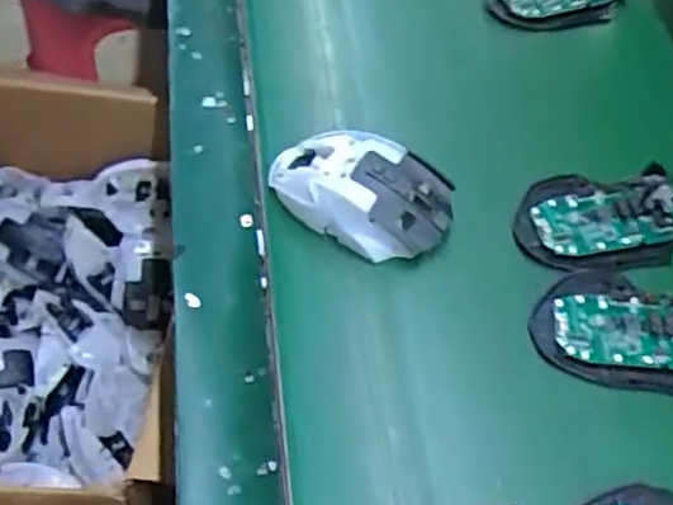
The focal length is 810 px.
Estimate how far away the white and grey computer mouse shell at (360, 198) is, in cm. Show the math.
Edge pixels: (285, 149), (447, 237)
Real span ≈ 11.0 cm
Span in pixels = √((447 − 285)² + (237 − 149)²) = 184 px
Depth = focal length × real span / span in pixels = 810 × 11.0 / 184 = 48.4 cm
